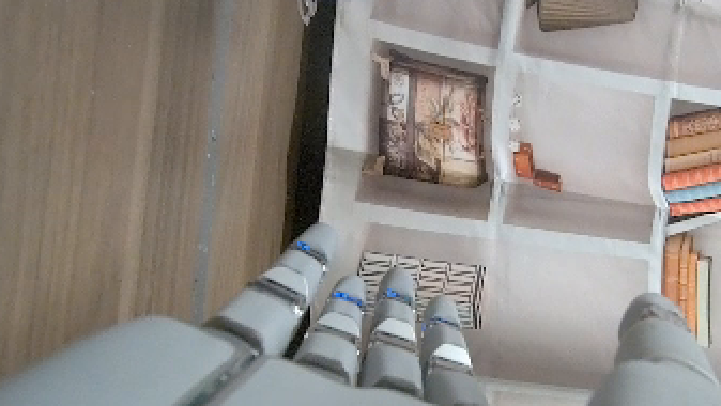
(1) What distance separates the point at (x=677, y=240) from the camera (centimetres)? A rough figure will do. Return JSON.
Solution: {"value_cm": 50}
(2) Find the distance between the point at (x=195, y=231) and the point at (x=473, y=167). Give it in centimetres. A rough figure will do. Return JSON.
Solution: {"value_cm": 30}
(3) Please verify whether the lens is less than 15 centimeters from the point at (x=195, y=231). Return JSON.
Solution: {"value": false}
(4) Between the point at (x=497, y=236) and the point at (x=677, y=240), how far is it (centimetres)? A rough figure will do. Return JSON.
Solution: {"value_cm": 23}
